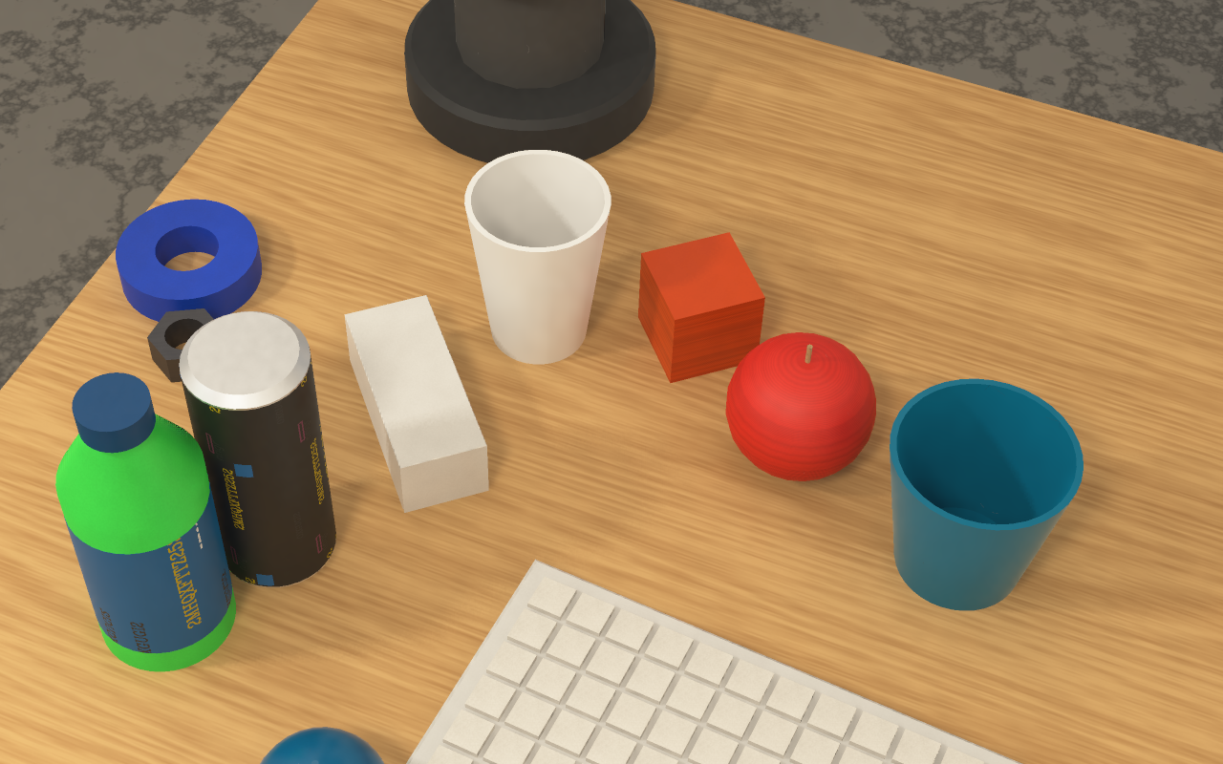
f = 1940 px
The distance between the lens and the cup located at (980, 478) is 896 millimetres.
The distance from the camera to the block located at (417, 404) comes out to 903 millimetres.
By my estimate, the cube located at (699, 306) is 931 millimetres from the camera.
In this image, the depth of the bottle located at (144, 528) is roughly 770 millimetres.
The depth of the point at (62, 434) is 931 millimetres.
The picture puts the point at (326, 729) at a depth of 776 millimetres.
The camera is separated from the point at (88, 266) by 1847 millimetres.
